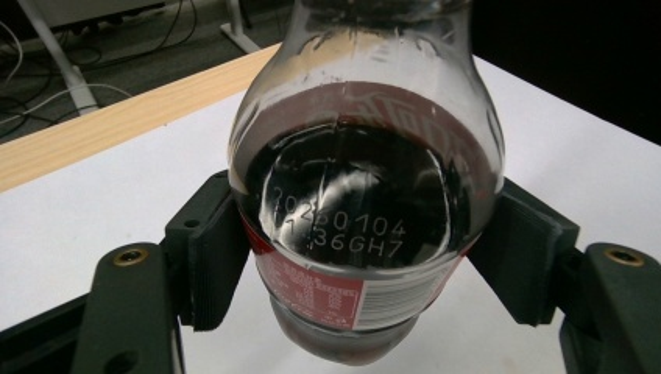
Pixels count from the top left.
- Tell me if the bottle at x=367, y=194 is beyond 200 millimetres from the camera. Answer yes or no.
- no
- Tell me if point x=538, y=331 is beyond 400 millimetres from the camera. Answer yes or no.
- no
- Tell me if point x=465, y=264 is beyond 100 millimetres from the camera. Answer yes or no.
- yes
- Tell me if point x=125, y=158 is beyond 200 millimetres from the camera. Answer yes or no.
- yes
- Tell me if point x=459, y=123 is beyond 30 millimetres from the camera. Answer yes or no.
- yes
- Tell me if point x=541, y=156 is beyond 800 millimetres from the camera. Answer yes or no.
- no
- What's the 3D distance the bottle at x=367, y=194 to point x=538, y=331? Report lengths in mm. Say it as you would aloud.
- two hundred forty-three millimetres
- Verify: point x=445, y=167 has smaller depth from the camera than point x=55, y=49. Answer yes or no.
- yes
